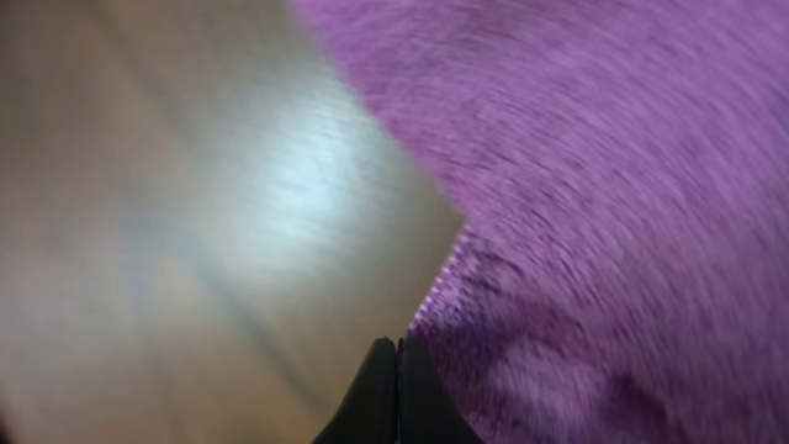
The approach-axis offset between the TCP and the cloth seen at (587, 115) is 0.019 m.
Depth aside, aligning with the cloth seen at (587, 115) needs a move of 0.044 m right and 0.056 m up.
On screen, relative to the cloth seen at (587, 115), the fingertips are lower.
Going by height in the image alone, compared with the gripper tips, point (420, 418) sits lower.
